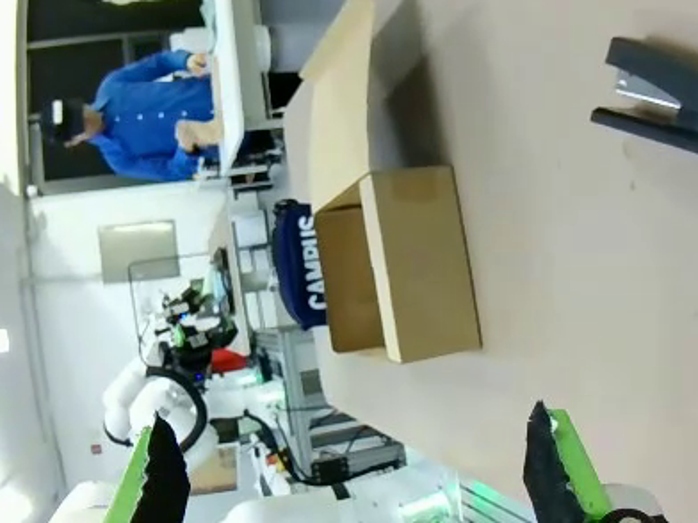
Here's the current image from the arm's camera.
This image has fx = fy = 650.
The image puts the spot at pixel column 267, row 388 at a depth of 2.60 meters.
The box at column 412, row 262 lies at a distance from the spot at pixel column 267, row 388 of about 2.10 meters.
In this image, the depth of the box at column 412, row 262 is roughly 0.60 meters.
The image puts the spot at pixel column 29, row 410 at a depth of 5.18 meters.
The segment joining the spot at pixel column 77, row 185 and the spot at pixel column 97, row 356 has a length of 1.73 meters.
